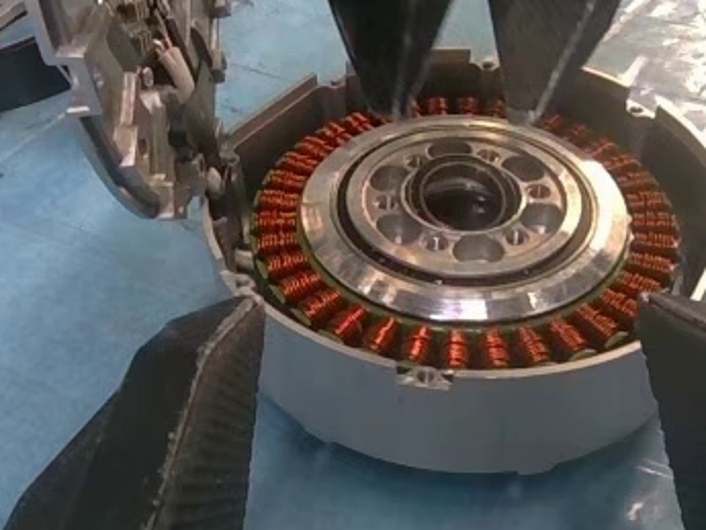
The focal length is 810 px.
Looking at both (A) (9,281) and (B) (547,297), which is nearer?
(B) (547,297)

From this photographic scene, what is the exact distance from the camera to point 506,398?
0.370ft

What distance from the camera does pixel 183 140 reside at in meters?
0.127

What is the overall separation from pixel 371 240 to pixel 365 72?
0.114ft

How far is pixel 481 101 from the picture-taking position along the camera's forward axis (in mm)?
173

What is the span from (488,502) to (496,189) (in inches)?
2.15

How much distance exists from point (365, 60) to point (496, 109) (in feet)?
0.230

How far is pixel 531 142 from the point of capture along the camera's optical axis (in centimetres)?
15.4

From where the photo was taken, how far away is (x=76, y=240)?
0.186m

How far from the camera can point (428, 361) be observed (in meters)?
0.121

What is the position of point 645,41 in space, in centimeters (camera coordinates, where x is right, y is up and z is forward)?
(9.1, 6.9, 24.7)

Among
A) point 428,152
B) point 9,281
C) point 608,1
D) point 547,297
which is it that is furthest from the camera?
point 9,281

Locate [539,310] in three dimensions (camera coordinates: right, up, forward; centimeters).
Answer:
(2.9, -0.7, 12.6)

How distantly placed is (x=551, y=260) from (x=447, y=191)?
26mm

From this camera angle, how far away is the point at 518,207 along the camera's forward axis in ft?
0.464

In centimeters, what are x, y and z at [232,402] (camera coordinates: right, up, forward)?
(-1.3, -1.5, 9.0)

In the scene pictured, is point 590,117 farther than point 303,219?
Yes

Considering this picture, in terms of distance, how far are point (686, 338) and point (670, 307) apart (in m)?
0.012

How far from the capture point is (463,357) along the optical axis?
12.1 cm

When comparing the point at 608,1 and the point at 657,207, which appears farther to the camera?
the point at 657,207

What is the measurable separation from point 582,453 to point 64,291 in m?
0.111

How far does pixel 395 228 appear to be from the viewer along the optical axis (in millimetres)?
140

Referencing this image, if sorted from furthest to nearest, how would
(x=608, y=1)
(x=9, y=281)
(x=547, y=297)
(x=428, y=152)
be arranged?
(x=9, y=281) → (x=428, y=152) → (x=547, y=297) → (x=608, y=1)
